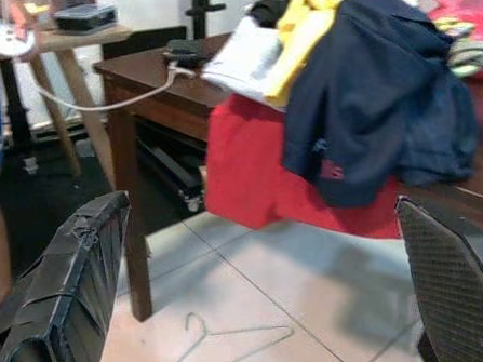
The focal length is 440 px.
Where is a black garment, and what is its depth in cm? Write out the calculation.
Position in the image: (379, 108)
Edge pixels: (292, 90), (472, 111)
Apparent size = √((472 - 292)² + (111 - 90)²) = 181 px
Actual size ≈ 18.7 cm
Distance = focal length · actual size / apparent size = 440 · 18.7 / 181 = 45.5 cm
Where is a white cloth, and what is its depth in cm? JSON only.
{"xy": [243, 64], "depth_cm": 52.0}
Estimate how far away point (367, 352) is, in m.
1.037
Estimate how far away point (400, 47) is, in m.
0.421
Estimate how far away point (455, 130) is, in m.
0.430
